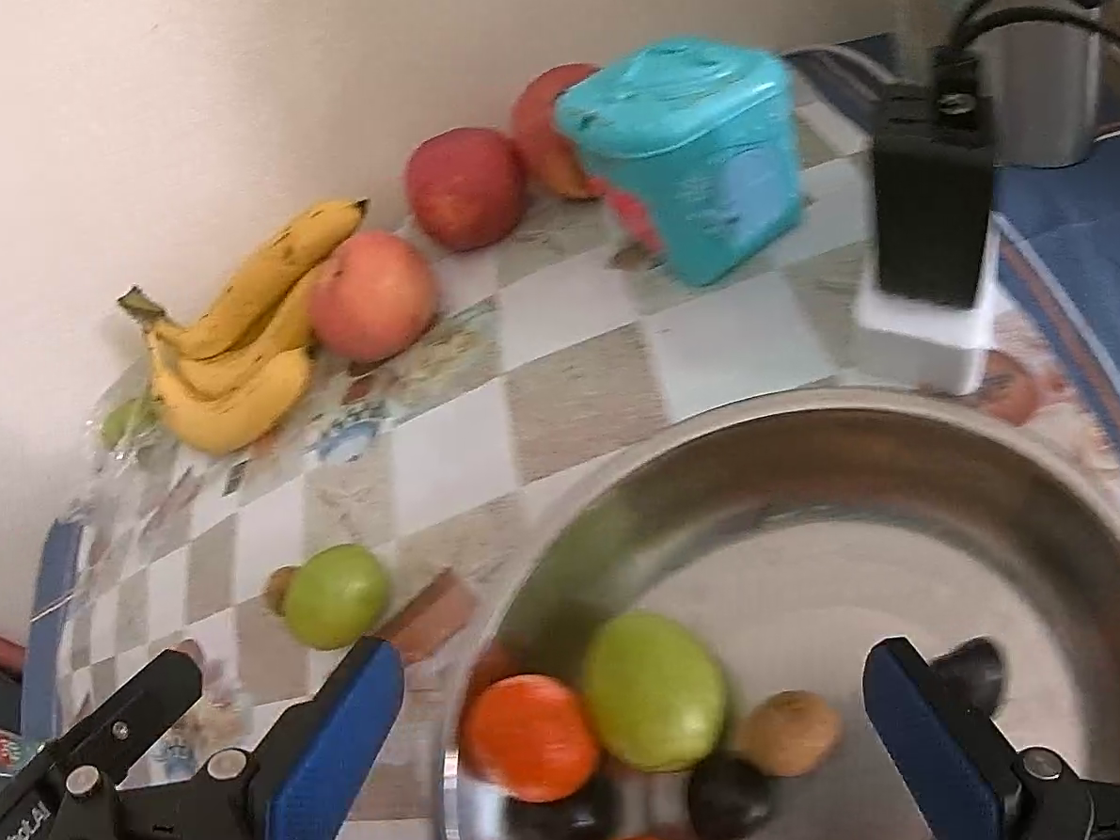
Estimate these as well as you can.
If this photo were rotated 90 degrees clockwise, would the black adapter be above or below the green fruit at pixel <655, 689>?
Below.
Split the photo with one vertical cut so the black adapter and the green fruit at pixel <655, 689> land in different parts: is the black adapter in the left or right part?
Right.
